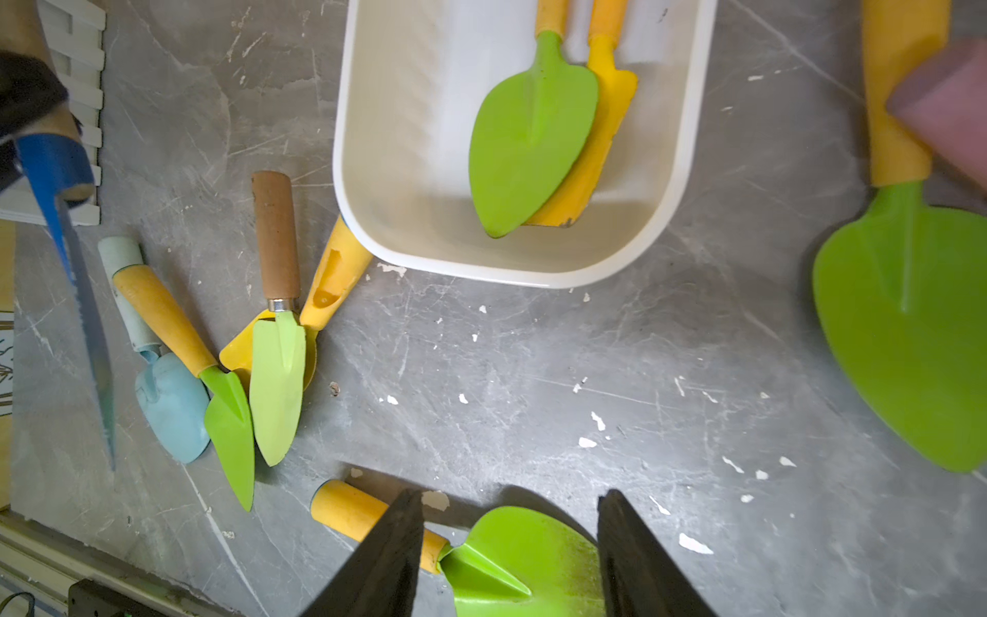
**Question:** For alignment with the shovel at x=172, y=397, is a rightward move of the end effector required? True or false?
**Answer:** False.

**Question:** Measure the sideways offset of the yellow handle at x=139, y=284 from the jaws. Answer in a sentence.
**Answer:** For the fingers to line up with the yellow handle at x=139, y=284, the hand should shift 29.5 cm to the left.

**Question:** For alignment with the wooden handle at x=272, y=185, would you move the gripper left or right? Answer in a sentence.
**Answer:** The side of the gripper that the wooden handle at x=272, y=185 is on is the left.

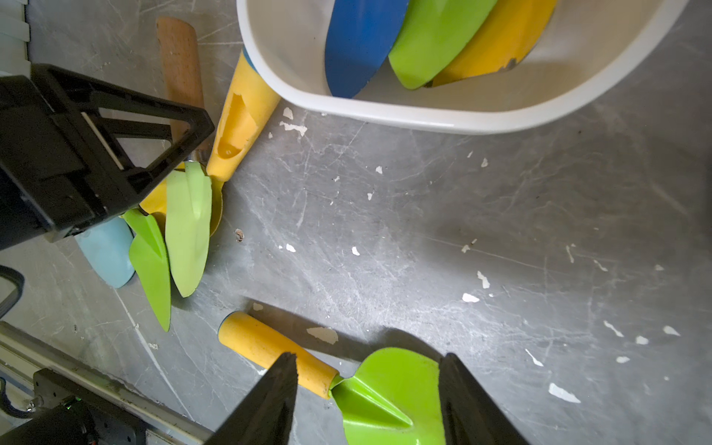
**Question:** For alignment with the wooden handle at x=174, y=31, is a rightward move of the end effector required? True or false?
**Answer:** False.

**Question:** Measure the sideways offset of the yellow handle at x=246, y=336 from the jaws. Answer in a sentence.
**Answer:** For the fingers to line up with the yellow handle at x=246, y=336, the hand should shift 8.6 cm to the left.

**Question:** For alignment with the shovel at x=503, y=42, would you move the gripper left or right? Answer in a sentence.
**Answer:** The side of the gripper that the shovel at x=503, y=42 is on is the right.

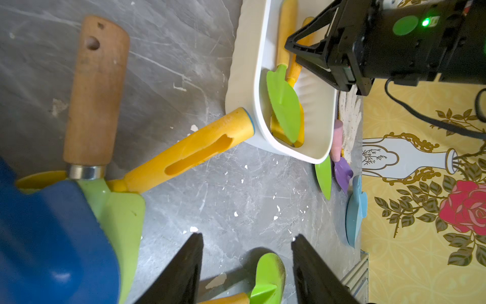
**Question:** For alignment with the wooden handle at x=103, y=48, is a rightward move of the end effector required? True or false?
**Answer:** False.

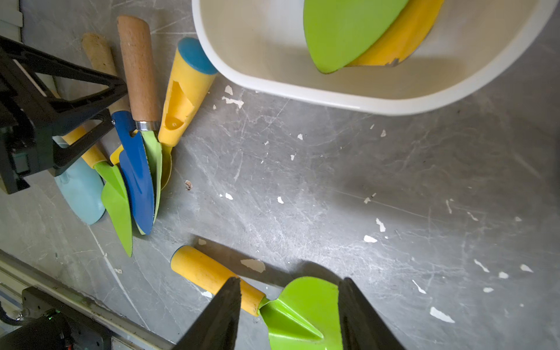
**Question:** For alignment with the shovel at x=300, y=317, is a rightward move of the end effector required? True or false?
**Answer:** True.

